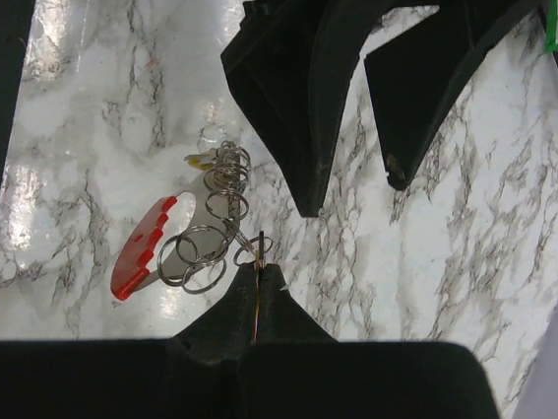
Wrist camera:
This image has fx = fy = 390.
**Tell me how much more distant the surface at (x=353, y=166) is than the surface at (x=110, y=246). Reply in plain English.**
Depth difference is 6.1 centimetres.

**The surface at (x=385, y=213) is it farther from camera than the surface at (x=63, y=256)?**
yes

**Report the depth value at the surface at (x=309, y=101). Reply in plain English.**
14.7 centimetres or so.

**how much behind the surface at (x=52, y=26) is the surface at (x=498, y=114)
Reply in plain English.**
Roughly 15.2 centimetres farther from the camera.

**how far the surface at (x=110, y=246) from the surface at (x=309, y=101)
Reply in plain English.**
My estimate is 27.4 centimetres.

